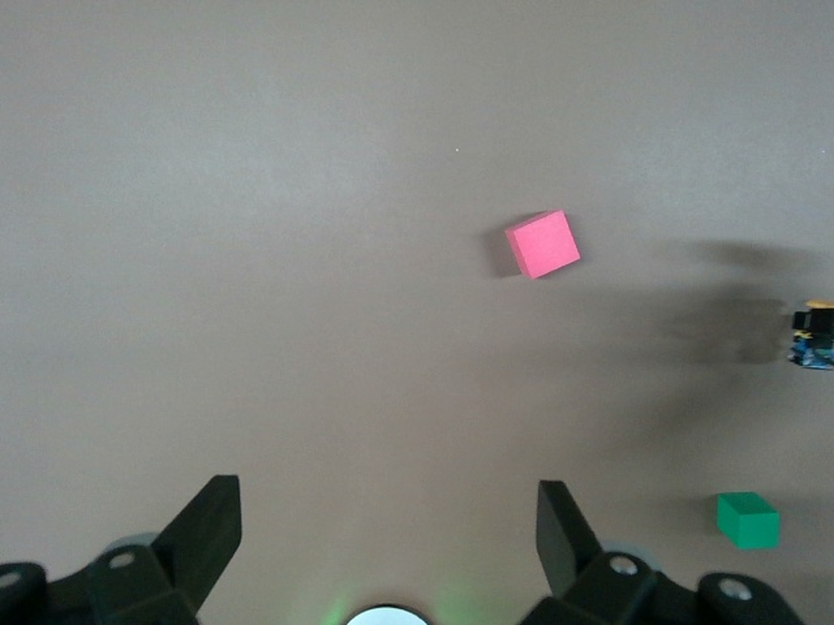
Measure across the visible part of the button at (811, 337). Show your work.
Actual size ~ 7.5 cm
Edge pixels: (811, 301), (811, 369)
Size in the image = 369 - 301 = 68 px
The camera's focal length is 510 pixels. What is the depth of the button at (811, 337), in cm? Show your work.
Distance = focal length * actual size / size in the image = 510 * 7.5 / 68 = 56.2 cm
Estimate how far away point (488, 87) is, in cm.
58.8
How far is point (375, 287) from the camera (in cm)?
63.4
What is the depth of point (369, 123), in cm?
59.8
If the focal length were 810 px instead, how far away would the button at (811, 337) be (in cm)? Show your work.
Distance = focal length * actual size / size in the image = 810 * 7.5 / 68 = 89.3 cm
